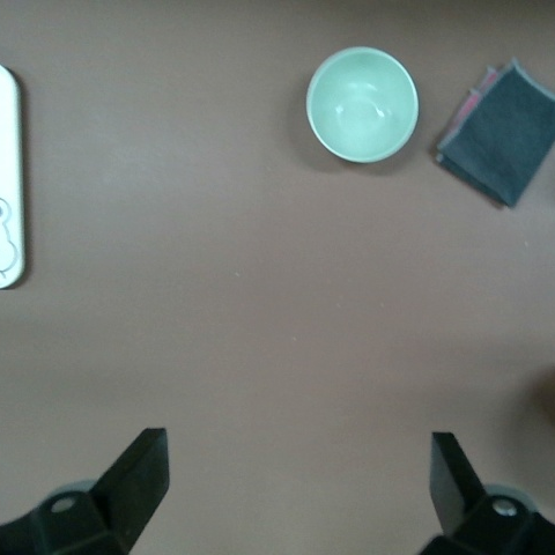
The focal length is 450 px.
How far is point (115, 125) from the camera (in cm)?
53.5
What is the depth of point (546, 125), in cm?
52.8
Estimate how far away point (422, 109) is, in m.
0.539
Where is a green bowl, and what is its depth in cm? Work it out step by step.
Location: (361, 97)
Endpoints: (362, 47), (362, 162)
Span in the image = 162 − 47 = 115 px
Real span ≈ 12.2 cm
Depth = focal length × real span / span in the image = 450 × 12.2 / 115 = 47.7 cm
